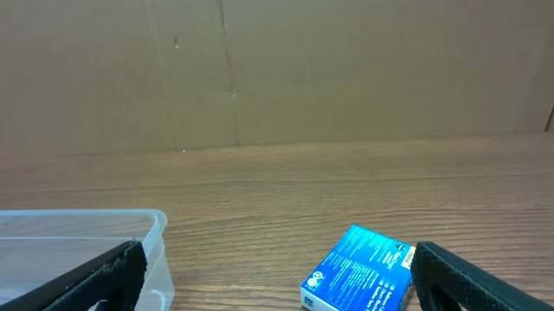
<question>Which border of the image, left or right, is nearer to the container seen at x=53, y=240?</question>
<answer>left</answer>
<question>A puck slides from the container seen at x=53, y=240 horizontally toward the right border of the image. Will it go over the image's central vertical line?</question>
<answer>yes</answer>
